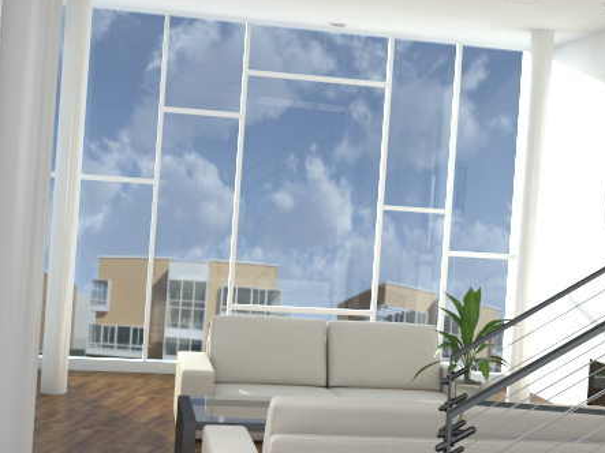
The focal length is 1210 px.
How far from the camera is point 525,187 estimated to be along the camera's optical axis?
759 centimetres

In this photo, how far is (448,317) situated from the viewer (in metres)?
8.59

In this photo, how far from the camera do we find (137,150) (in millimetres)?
8223

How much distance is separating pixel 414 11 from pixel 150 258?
8.08ft

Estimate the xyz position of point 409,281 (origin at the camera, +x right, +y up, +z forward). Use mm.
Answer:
(756, -391, 8544)

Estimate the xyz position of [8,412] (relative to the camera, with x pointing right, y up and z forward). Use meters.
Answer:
(-0.73, -0.47, 3.09)

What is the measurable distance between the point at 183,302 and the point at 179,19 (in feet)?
6.27

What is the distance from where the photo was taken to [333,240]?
845cm

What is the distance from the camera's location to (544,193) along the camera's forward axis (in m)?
8.30

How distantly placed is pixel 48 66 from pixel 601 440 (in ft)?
7.40

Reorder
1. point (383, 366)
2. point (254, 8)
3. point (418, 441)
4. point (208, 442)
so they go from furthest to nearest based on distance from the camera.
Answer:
point (254, 8) → point (383, 366) → point (208, 442) → point (418, 441)

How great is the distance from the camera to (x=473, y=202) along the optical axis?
860 cm

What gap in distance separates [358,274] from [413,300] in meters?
0.44

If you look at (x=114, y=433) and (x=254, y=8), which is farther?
(x=254, y=8)

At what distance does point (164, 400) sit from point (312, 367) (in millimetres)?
1066

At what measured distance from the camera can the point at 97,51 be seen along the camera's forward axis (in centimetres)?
816

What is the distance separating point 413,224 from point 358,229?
1.30 feet

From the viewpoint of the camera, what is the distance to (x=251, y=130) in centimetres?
833

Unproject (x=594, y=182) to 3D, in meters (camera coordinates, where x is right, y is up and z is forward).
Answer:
(1.82, 0.28, 7.43)

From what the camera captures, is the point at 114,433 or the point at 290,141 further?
the point at 290,141

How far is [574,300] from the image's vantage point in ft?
22.4

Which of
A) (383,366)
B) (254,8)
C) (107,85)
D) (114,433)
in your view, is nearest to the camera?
(114,433)

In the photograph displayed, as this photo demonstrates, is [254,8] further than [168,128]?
No
